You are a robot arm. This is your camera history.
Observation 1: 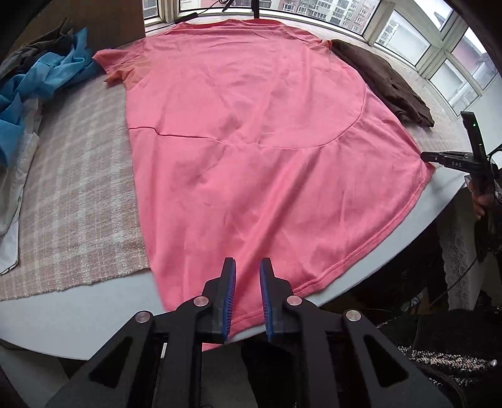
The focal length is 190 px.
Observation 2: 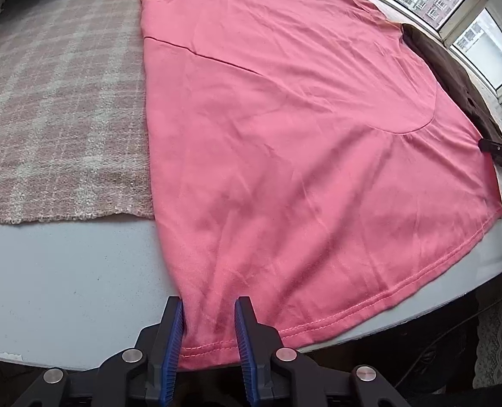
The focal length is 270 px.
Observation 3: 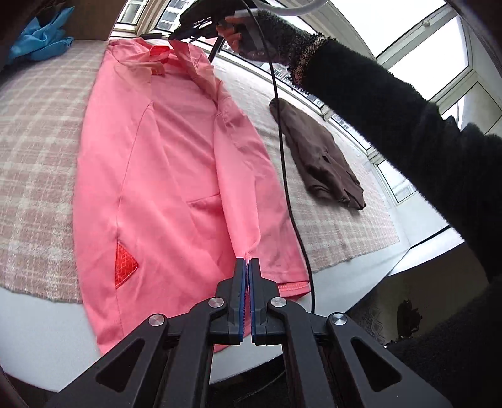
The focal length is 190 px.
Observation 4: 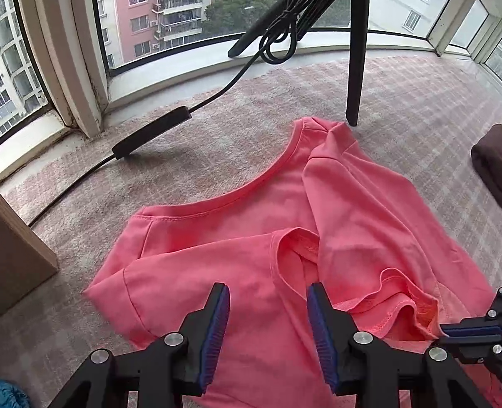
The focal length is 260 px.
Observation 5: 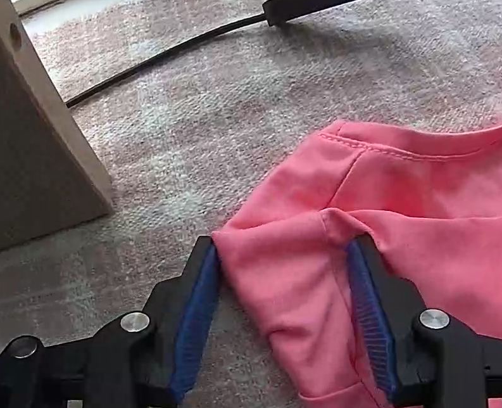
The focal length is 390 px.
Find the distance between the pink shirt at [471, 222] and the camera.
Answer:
11.2cm
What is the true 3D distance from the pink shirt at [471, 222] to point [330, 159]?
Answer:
5.2cm
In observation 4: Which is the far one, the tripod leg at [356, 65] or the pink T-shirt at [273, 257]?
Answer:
the tripod leg
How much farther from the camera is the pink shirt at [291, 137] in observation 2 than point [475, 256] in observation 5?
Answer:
7.3cm
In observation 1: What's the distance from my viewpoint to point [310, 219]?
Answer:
17.9cm
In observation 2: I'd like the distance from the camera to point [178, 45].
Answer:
18.8cm
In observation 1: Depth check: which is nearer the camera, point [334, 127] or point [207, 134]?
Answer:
point [207, 134]
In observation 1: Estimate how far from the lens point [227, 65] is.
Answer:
23.7cm
